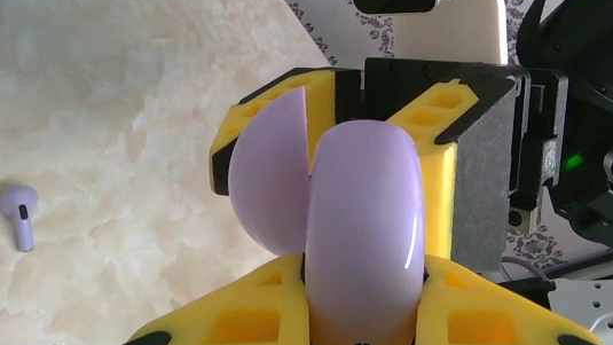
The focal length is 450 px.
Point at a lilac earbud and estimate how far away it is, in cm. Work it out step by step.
Location: (18, 202)
Endpoints: (18, 186), (18, 249)
Apparent span = 249 − 186 = 63 px
Actual span ≈ 3.1 cm
Depth = focal length × actual span ÷ apparent span = 450 × 3.1 ÷ 63 = 22.1 cm
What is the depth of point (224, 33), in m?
0.43
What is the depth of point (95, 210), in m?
0.26
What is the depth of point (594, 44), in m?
0.20
